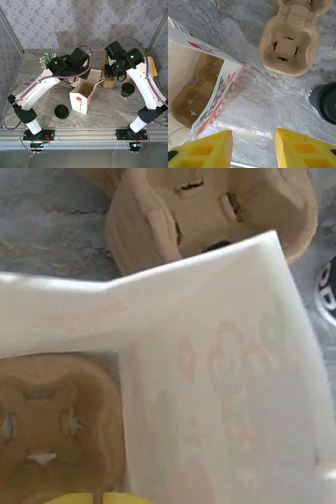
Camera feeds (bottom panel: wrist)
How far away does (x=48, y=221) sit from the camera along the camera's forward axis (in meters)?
0.431

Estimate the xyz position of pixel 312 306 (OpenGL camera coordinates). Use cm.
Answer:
(11.9, 2.6, -47.4)

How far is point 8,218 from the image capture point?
0.423 m

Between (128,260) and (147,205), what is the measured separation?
0.219 ft

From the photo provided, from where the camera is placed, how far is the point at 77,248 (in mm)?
433

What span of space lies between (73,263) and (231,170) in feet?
0.472

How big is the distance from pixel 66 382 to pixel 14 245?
0.137 metres

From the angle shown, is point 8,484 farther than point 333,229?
No

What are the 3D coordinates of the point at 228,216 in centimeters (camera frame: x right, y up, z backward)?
(3.9, 7.9, -36.5)

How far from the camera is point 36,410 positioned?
1.175ft

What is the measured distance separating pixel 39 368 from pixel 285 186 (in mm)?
188

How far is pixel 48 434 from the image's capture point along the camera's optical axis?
361 mm

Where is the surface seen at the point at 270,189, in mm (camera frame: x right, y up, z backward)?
(62, 90, -341)

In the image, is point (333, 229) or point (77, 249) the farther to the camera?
point (333, 229)

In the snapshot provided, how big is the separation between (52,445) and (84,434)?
2.3 cm

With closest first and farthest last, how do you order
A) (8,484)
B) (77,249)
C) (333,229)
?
(8,484) → (77,249) → (333,229)

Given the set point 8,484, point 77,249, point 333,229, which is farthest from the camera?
point 333,229

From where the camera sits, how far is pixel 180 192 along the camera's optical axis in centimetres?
36.0

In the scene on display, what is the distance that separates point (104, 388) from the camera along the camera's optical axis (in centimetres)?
34.8

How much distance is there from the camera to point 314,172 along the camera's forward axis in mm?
504

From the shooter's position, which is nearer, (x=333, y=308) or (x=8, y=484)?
(x=8, y=484)

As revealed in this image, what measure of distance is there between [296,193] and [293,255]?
40 millimetres

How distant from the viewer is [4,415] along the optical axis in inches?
13.77
